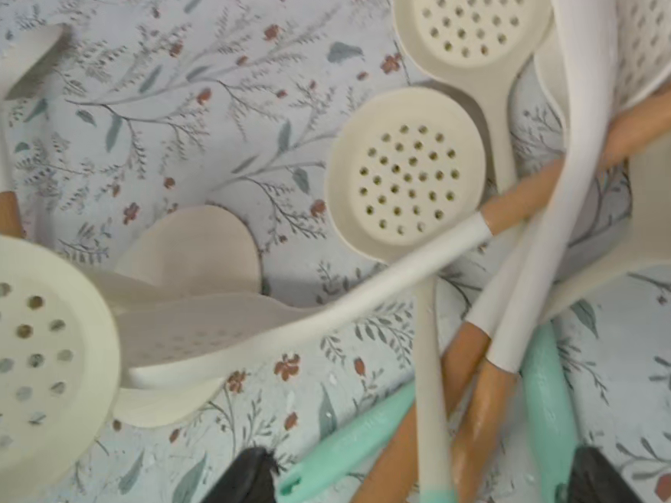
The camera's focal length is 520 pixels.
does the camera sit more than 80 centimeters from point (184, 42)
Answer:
no
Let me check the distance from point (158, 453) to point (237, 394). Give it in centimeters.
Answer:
6.3 centimeters
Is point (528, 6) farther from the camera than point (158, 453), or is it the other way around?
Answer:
point (158, 453)
